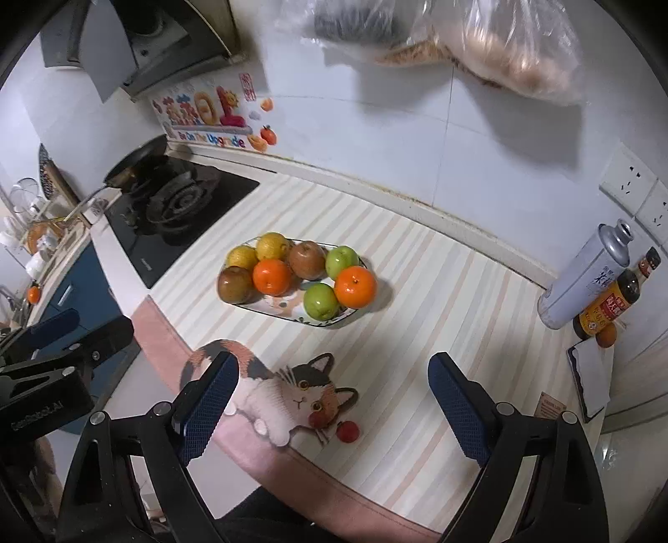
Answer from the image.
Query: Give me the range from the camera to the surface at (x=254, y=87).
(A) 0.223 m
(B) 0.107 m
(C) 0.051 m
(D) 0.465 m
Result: D
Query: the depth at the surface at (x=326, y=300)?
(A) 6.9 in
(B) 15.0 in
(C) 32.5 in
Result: B
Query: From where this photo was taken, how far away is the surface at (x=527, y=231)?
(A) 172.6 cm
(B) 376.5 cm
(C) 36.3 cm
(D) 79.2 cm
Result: C
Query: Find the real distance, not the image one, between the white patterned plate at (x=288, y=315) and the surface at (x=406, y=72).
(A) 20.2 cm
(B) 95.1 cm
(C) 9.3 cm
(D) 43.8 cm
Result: D
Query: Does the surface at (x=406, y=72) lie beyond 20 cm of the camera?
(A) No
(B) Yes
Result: B
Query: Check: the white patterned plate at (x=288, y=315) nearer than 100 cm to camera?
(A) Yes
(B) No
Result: A
